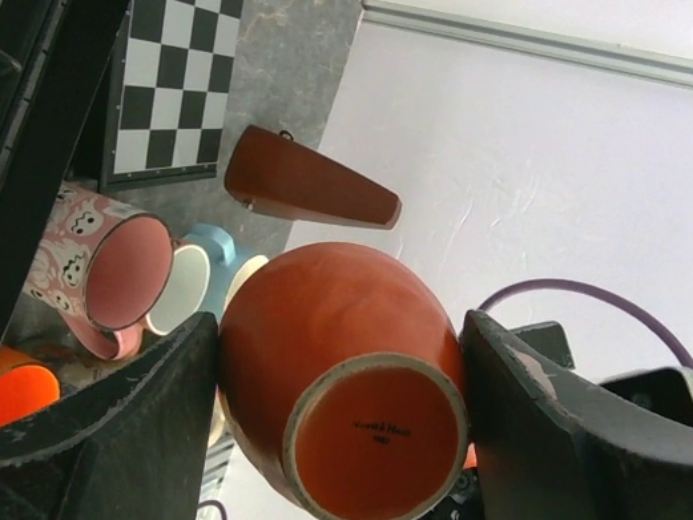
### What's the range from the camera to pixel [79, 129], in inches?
15 in

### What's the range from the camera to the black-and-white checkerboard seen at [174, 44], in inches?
19 in

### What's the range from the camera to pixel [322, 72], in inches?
32 in

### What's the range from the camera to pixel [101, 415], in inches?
3 in

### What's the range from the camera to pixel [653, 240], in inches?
31 in

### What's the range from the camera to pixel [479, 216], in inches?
33 in

